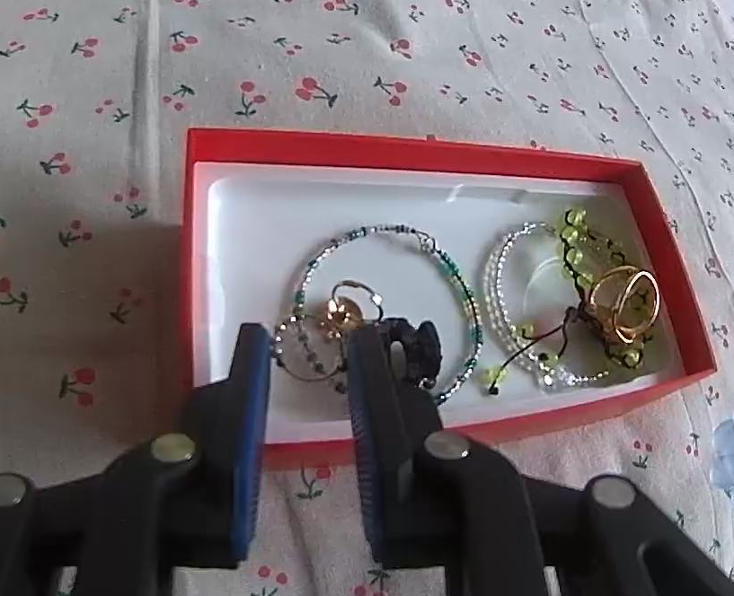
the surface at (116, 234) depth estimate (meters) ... 0.180
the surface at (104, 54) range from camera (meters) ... 0.204
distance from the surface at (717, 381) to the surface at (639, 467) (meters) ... 0.074
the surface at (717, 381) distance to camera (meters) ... 0.238
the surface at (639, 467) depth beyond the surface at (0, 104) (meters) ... 0.028
